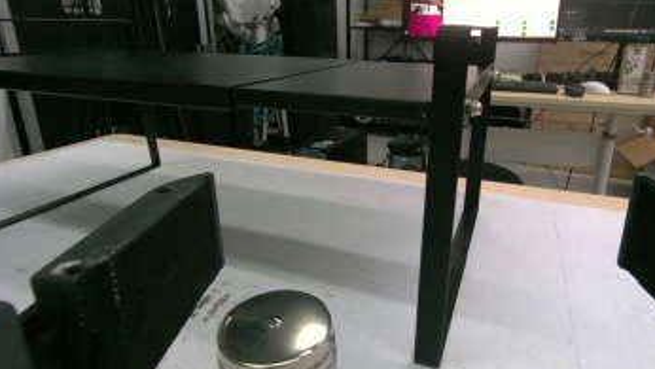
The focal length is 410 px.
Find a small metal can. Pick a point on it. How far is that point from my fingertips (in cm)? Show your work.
Where the fingertips would meet: pixel (414, 192), depth ≈ 11.2 cm
Small metal can: pixel (277, 351), depth ≈ 13.4 cm
Ahead = object depth − fingertip depth = 13.4 − 11.2 = 2.2 cm
Right of the fingertips ≈ -4.3 cm
Down from the fingertips ≈ 5.4 cm
Distance = √(ahead² + right² + down²) = √(2.2² + (-4.3)² + 5.4²) = 7.2 cm
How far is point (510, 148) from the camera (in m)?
1.787
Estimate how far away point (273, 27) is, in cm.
254.2
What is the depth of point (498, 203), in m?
0.440
